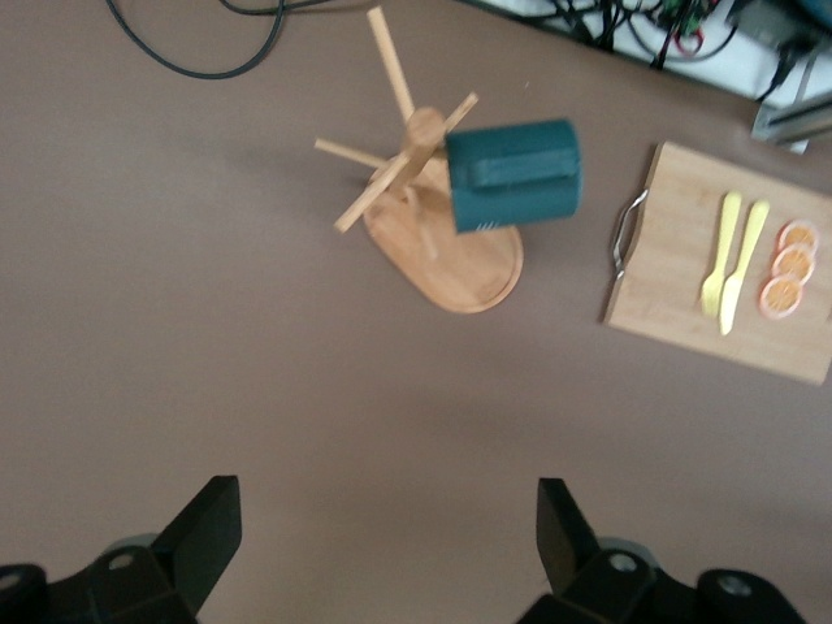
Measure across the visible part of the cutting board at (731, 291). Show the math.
Actual span ≈ 23.9 cm
Opposite edges: (713, 354), (766, 177)
Apparent span = sqrt((766 - 713)^2 + (354 - 177)^2) = 185 px
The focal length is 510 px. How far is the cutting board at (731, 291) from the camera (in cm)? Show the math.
Depth = focal length * actual span / apparent span = 510 * 23.9 / 185 = 65.9 cm
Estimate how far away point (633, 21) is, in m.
0.629
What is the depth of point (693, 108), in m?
0.641
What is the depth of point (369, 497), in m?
0.649
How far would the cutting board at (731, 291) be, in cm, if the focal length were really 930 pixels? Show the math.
Depth = focal length * actual span / apparent span = 930 * 23.9 / 185 = 120.1 cm
